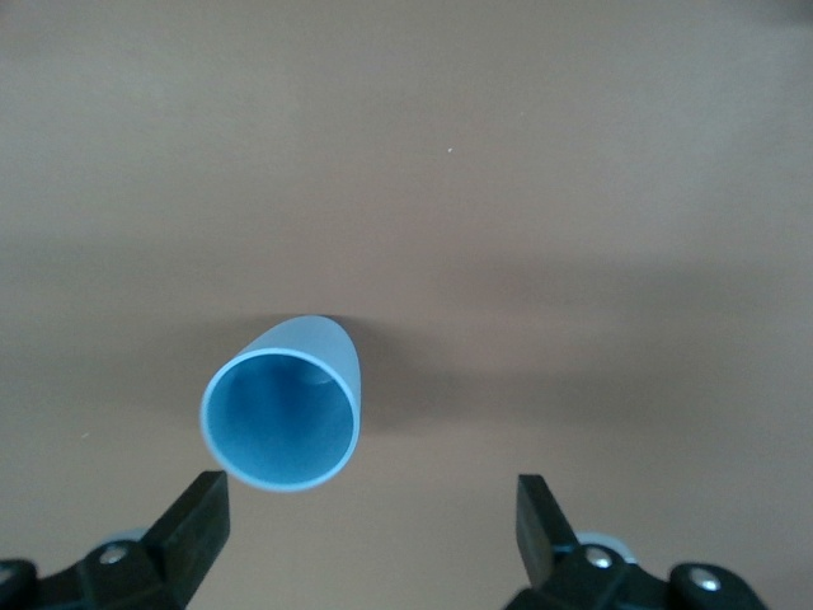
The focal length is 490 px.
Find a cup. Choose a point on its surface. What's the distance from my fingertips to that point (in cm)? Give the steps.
Where the fingertips would meet: at (377, 486), depth ≈ 16.4 cm
Cup: at (281, 407), depth ≈ 31.0 cm
Forward = object depth − fingertip depth = 31.0 − 16.4 = 14.6 cm
Right of the fingertips ≈ -7.0 cm
Down from the fingertips ≈ 0.3 cm
Distance = √(forward² + right² + down²) = √(14.6² + (-7.0)² + 0.3²) = 16.2 cm
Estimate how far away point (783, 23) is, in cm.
28.9
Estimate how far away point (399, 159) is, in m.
0.310
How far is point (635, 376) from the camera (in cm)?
34.5
